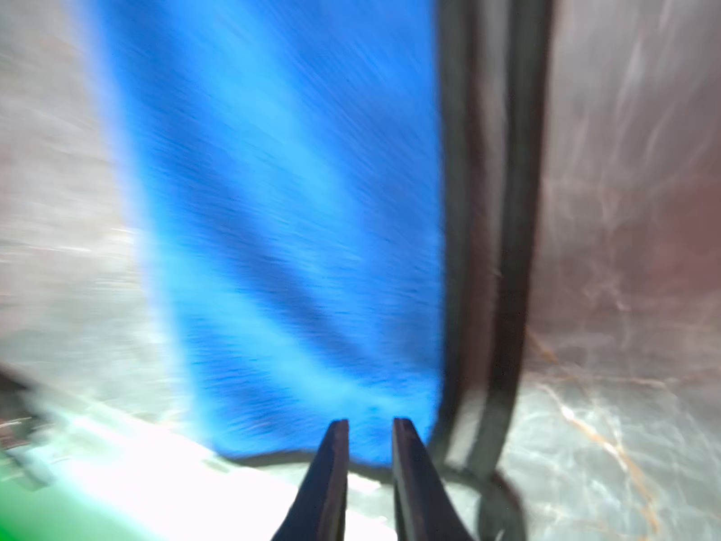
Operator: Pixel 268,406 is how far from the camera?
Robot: Roughly 16.7cm.
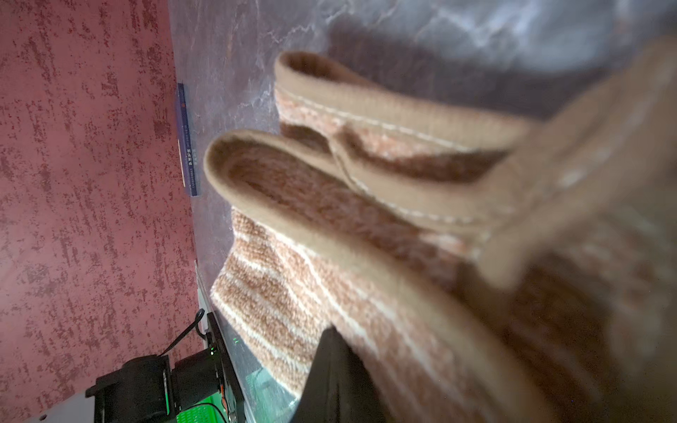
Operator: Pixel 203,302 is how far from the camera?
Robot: Roughly 58.3cm.
